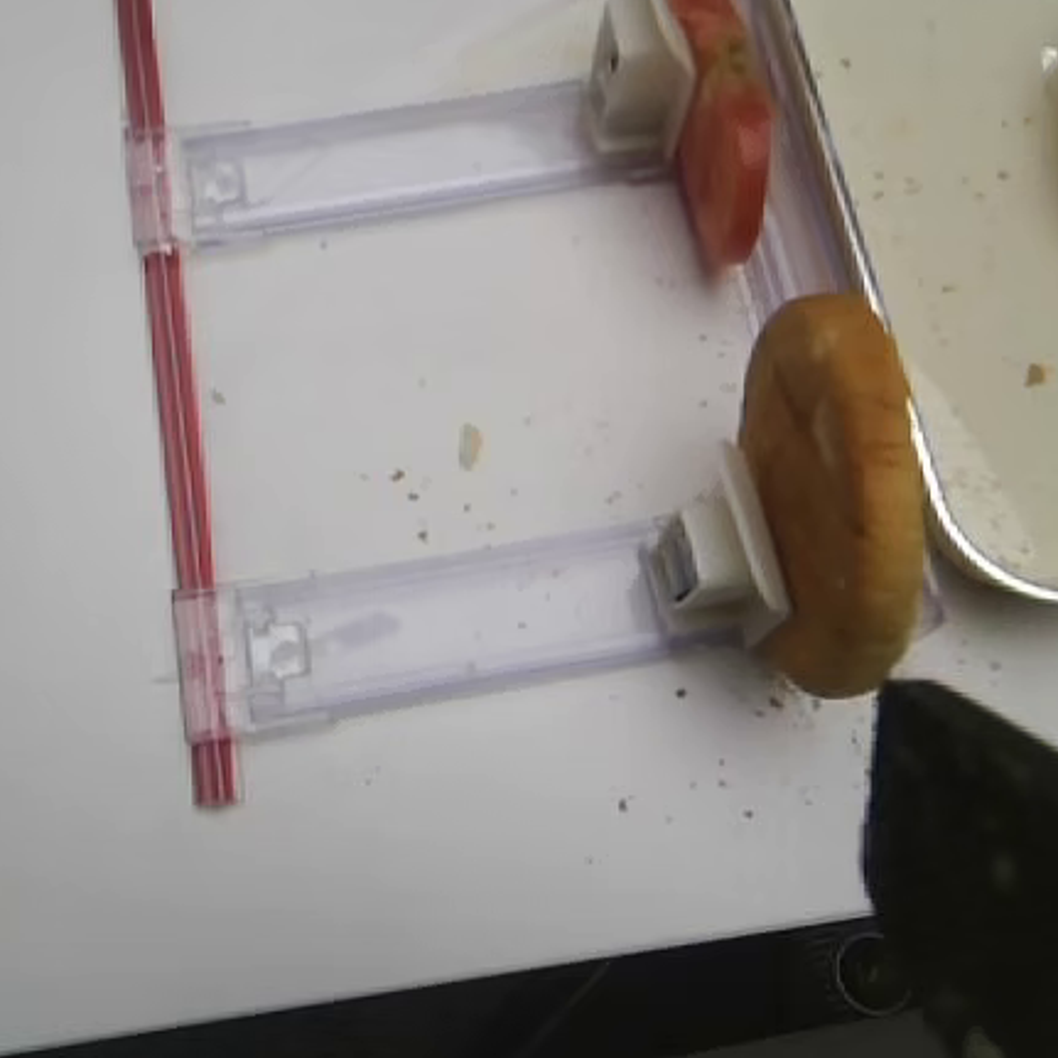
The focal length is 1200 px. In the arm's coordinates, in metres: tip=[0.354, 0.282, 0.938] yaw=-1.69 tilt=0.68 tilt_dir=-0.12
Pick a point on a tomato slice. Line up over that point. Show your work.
Tomato slice: at (725, 143)
Going straight down, the gripper lands at: (416, 834)
Offset right in the image ≈ 0.078 m
Offset up in the image ≈ 0.162 m
Image right, in the arm's axes = (cos(yaw), sin(yaw)) = (cos(-1.69), sin(-1.69)) = (-0.119, -0.993)
Image up, in the arm's axes = (-sin(yaw), cos(yaw)) = (0.993, -0.119)
Move = offset right * image right + offset up * image up = 0.078 * (-0.119, -0.993) + 0.162 * (0.993, -0.119) = (0.152, -0.097) m
Goal = tip + move = (0.354, 0.282) + (0.152, -0.097) = (0.506, 0.185) m
Length of the move = sqrt(0.152^2 + (-0.097)^2) = 0.180 m
Lined up before moving (within 0.02 m)? 0.180 >= 0.02, so no
